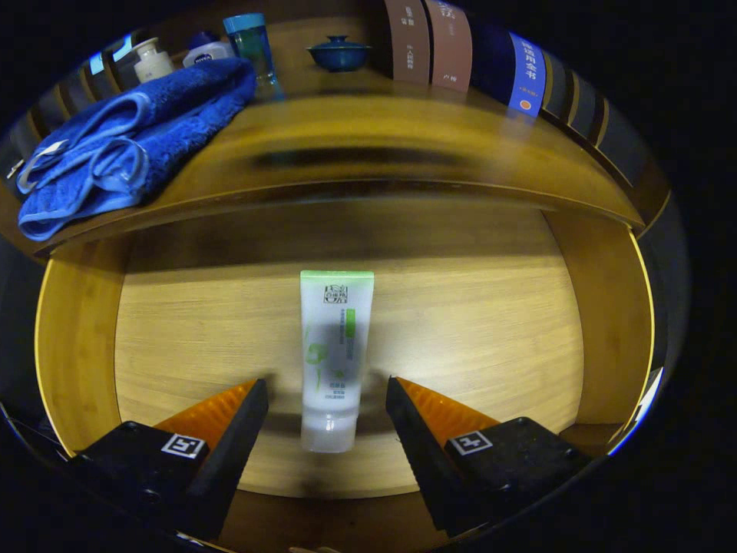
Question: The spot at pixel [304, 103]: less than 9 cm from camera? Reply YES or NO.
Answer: NO

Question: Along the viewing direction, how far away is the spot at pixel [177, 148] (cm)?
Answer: Approximately 7.9 cm

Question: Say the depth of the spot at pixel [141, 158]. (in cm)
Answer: Approximately 6.0 cm

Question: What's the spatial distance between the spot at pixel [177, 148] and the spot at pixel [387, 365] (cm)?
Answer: Approximately 20.4 cm

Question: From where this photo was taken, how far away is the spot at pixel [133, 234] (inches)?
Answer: Approximately 7.7 in

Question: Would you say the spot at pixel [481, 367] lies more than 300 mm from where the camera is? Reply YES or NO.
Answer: NO

